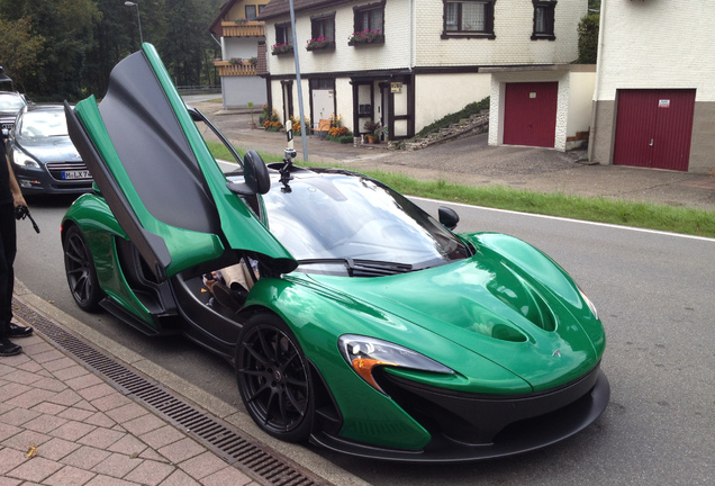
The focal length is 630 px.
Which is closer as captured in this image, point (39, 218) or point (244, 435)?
point (244, 435)

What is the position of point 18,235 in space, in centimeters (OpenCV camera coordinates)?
(-475, -10, 889)

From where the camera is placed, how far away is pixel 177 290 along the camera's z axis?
14.7 ft

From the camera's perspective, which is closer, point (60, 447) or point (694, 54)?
point (60, 447)

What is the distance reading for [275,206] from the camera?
4141 millimetres

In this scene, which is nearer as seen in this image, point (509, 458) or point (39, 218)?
point (509, 458)

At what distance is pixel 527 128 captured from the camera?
2138 cm

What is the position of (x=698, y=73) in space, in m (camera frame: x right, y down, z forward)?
(8.40, -4.16, 15.60)

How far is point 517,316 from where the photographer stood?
3.37 meters

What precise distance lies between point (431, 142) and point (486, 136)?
2126mm

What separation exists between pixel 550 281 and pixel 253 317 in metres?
1.85

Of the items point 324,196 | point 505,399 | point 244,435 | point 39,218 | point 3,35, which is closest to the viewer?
point 505,399

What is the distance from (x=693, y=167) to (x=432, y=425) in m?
15.4

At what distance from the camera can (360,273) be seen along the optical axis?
3693 millimetres

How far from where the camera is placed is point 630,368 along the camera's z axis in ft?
14.1

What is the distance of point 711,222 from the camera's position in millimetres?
9195

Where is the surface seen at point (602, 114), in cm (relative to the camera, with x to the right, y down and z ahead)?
(688, -362, 1784)

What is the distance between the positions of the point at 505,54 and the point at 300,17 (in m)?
10.4

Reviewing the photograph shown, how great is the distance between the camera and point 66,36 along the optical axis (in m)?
54.3

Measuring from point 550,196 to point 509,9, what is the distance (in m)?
16.4

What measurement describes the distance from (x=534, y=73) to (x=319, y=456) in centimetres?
1951

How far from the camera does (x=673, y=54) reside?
52.5 feet

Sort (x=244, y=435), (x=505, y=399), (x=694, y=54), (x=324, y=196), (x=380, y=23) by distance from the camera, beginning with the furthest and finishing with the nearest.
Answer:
(x=380, y=23)
(x=694, y=54)
(x=324, y=196)
(x=244, y=435)
(x=505, y=399)
